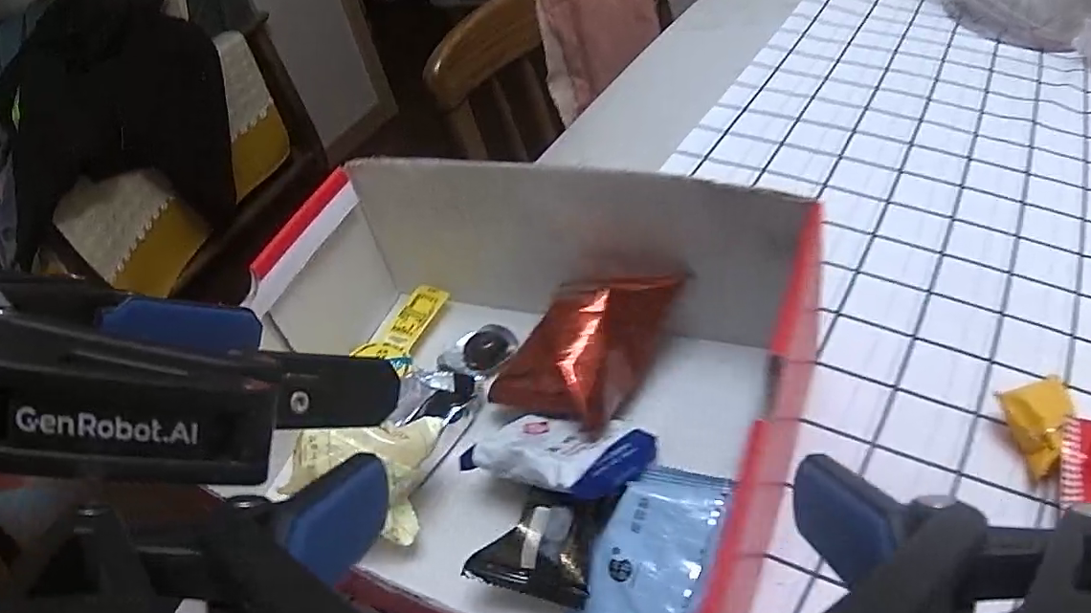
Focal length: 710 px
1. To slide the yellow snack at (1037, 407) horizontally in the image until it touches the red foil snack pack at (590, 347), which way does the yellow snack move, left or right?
left
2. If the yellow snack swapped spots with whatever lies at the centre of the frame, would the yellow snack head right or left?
left
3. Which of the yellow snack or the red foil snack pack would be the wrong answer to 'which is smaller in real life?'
the red foil snack pack
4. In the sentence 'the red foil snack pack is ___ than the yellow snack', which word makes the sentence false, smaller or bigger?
smaller
